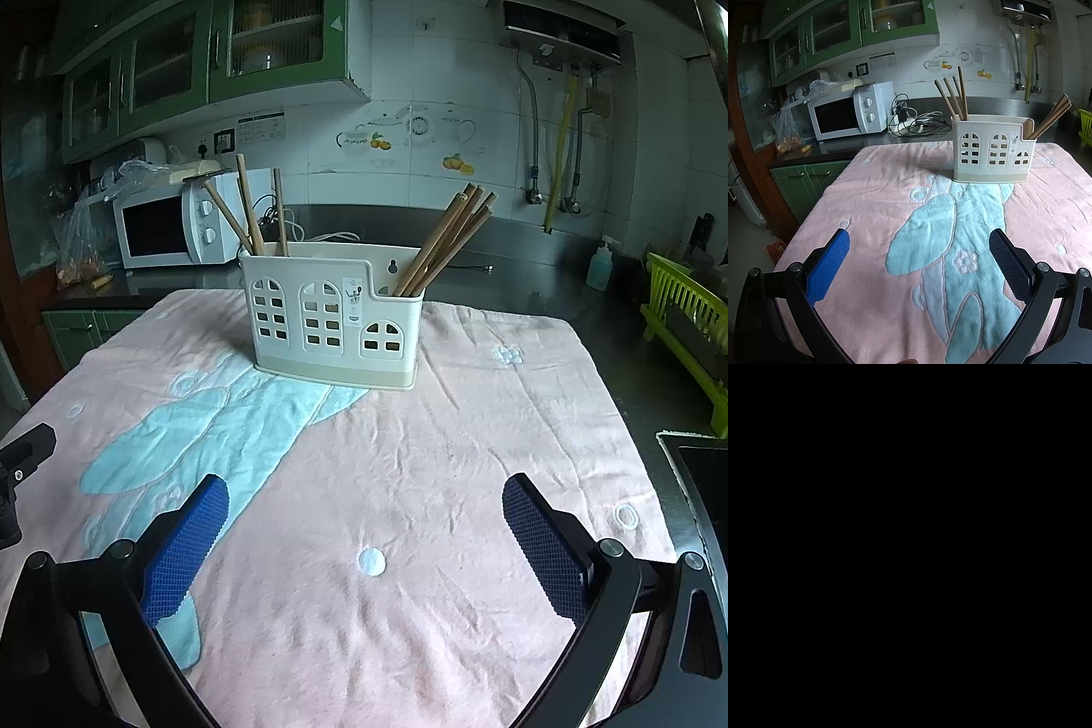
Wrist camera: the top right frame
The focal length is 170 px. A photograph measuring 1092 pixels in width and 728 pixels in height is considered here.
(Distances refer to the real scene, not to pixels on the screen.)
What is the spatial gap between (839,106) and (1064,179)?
96.7 cm

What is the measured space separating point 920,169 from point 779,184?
1009 millimetres

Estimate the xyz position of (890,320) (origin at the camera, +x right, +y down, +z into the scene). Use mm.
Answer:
(-26, 172, 163)

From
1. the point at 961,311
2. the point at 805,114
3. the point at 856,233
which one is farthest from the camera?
the point at 805,114

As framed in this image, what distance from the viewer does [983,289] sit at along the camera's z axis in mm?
181

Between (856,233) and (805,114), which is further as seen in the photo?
(805,114)

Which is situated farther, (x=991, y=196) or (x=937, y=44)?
(x=937, y=44)

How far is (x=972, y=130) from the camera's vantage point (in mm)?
312

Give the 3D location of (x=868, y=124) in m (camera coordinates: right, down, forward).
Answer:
(-0.205, -0.282, 0.798)

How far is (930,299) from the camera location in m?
0.18

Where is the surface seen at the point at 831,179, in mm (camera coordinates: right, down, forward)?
(-392, -10, 800)

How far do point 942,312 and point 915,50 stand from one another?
1189 millimetres

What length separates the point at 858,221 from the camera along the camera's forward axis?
0.32 meters

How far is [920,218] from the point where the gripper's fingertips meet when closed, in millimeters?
181

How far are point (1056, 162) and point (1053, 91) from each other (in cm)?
81.1

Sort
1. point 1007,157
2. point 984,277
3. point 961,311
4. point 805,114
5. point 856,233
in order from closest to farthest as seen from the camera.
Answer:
point 961,311
point 984,277
point 856,233
point 1007,157
point 805,114

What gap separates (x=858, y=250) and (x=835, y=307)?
106 mm

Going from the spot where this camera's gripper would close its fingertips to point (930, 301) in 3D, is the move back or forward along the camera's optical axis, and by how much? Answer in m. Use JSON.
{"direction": "forward", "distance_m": 0.051}

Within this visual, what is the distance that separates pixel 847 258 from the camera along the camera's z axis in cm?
24.9

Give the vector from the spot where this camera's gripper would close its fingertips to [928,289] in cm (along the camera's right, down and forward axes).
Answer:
(1.6, 10.9, 6.6)

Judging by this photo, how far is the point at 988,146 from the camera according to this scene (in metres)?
0.32

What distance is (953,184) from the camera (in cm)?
38.2

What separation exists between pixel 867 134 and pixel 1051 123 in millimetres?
819

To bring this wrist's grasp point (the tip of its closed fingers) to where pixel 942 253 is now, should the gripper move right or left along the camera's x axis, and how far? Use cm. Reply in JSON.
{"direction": "right", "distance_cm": 4.2}

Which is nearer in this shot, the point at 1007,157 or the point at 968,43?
the point at 1007,157

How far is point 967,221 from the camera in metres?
0.28

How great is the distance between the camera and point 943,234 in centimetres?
27.2
